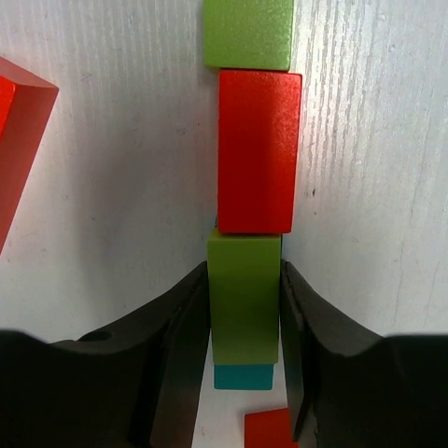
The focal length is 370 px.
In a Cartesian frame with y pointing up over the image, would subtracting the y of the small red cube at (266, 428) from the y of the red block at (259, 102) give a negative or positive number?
Positive.

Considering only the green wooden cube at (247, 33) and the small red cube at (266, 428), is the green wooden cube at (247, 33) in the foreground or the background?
The foreground.

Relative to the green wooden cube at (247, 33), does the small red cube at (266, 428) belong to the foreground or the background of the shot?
The background.

